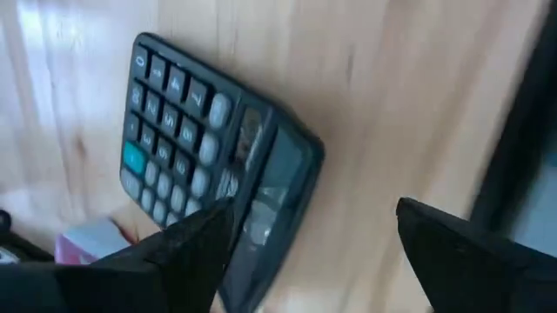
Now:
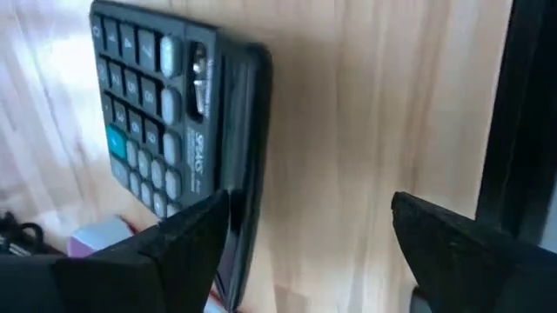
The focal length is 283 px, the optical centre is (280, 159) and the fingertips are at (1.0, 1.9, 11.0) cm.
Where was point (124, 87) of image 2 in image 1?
[159, 116]
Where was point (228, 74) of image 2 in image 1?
[277, 142]
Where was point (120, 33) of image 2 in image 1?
[169, 73]
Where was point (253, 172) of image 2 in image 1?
[287, 223]
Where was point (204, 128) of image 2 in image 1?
[241, 176]
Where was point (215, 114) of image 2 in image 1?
[255, 169]
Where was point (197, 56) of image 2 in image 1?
[247, 118]
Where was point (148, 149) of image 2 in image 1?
[172, 175]
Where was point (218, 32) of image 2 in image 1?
[276, 109]
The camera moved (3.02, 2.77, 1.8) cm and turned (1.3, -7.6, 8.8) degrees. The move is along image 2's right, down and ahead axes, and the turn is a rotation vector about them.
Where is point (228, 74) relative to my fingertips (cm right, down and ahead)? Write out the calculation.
In image 1: (277, 142)
Lens distortion: small
Without the rotation = (277, 142) rotated by (-1.3, 7.6, -8.8) degrees = (312, 146)
Disparity in x = 312 - 228 = 84 px
Pixels from centre = 312 - 280 = 32 px
Depth = (focal length × move right - pixels from centre × move ahead) / disparity = (283 × 3.02 - 32 × 1.8) / 84 = (854.66 - 57.6) / 84 = 797.06 / 84 = 9.5 cm
Right of the camera = (x - centre x) × depth / focal length = (228 - 280) × 9.5 / 283 = -1.7 cm
Down from the camera = (y - centre y) × depth / focal length = (74 - 159) × 9.5 / 283 = -2.9 cm
Offset = (right, down, depth) - fingertips = (-1.7, -2.9, 9.5) - (1.0, 1.9, 11.0) = (-2.7, -4.8, -1.5) cm
Between the fingers? no
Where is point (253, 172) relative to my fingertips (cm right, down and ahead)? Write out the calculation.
In image 1: (287, 223)
Lens distortion: small
Without the rotation = (287, 223) rotated by (-1.3, 7.6, -8.8) degrees = (335, 226)
Disparity in x = 335 - 253 = 82 px
Pixels from centre = 335 - 280 = 55 px
Depth = (focal length × move right - pixels from centre × move ahead) / disparity = (283 × 3.02 - 55 × 1.8) / 82 = (854.66 - 99) / 82 = 755.66 / 82 = 9.2 cm
Right of the camera = (x - centre x) × depth / focal length = (253 - 280) × 9.2 / 283 = -0.9 cm
Down from the camera = (y - centre y) × depth / focal length = (172 - 159) × 9.2 / 283 = 0.4 cm
Offset = (right, down, depth) - fingertips = (-0.9, 0.4, 9.2) - (1.0, 1.9, 11.0) = (-1.9, -1.5, -1.8) cm
Between the fingers? no
